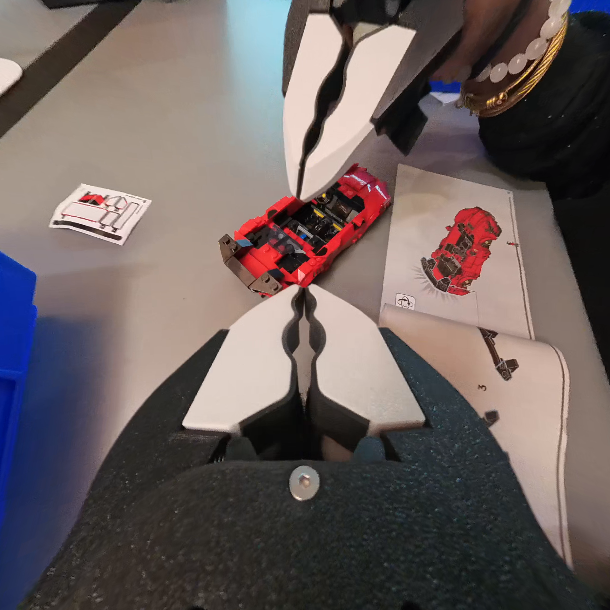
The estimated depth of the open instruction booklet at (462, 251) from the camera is 24cm.
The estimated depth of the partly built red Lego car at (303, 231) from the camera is 21cm.
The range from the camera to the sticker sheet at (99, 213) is 22cm.
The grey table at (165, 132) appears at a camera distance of 27cm.
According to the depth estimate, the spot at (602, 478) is 17cm from the camera.
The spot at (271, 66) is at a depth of 34cm.
